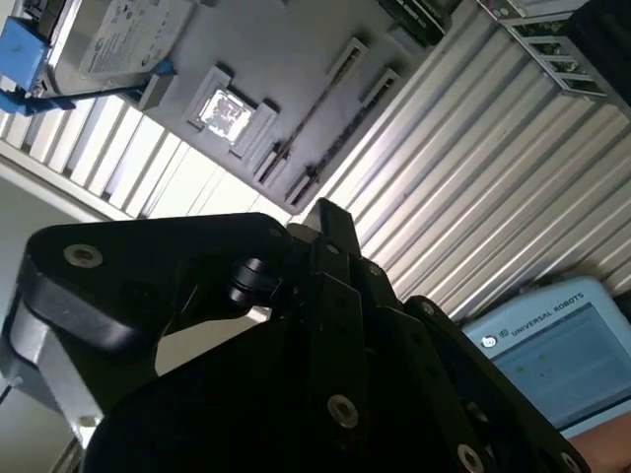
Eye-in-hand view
the pendant screen at (552,354) distance to camera:
0.426 m.
how much farther pixel (592,197) is than pixel (362,57):
0.075 m.
lens-to-pixel (625,142) distance:
0.354 m.
